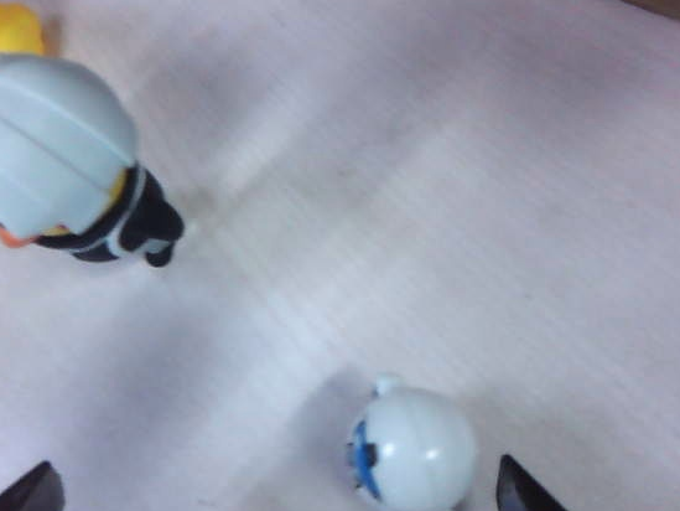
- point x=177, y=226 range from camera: 5.3 inches
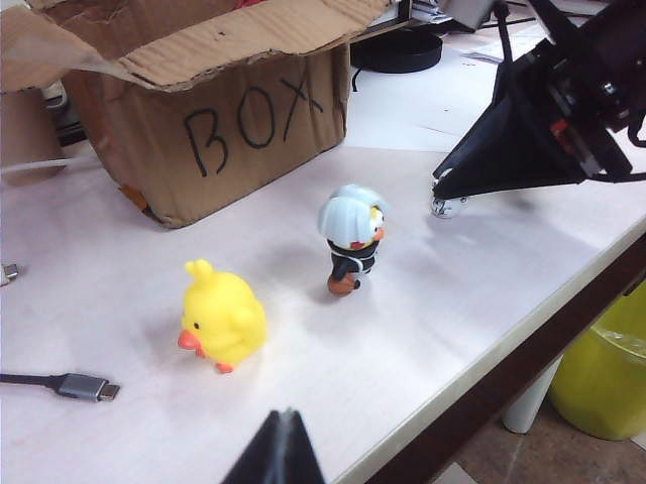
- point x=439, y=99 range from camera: 18.7 inches
